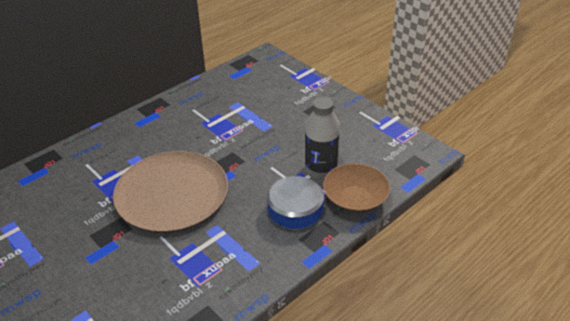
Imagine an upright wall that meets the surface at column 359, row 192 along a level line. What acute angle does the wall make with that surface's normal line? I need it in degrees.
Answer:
1
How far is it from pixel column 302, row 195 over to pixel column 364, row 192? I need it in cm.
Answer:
10.9
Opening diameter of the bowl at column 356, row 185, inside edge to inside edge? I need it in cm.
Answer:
9.8
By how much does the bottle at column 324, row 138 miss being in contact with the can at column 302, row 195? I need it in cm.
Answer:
3.3
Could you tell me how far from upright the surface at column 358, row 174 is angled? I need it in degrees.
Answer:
49
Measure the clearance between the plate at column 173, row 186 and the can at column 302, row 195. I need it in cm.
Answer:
6.5
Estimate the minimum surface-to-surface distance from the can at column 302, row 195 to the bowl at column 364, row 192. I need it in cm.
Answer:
0.4
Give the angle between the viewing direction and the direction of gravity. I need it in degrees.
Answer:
48
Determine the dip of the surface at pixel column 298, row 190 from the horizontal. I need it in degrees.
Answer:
0
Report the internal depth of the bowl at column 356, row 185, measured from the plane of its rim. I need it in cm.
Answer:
2.4
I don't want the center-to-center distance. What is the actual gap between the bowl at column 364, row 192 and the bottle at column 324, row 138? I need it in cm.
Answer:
0.7
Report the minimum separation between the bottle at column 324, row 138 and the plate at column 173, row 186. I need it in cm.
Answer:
12.8
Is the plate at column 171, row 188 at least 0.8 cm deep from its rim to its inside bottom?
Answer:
Yep.
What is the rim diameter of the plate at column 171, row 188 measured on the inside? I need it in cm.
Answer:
17.2
